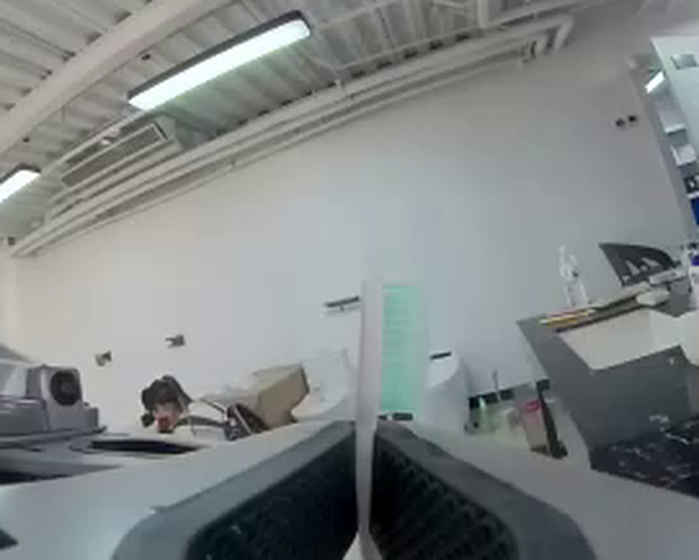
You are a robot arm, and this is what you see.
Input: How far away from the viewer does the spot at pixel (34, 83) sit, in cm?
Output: The depth is 201.8 cm.
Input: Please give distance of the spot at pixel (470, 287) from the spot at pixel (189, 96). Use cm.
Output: Around 263.7 cm, point to point.
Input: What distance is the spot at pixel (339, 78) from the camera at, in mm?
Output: Depth: 2770 mm.
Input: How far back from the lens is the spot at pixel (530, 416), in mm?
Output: I'd estimate 2269 mm.
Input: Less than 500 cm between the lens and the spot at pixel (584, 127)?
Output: yes
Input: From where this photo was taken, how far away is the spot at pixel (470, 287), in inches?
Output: It's about 114.2 in away.
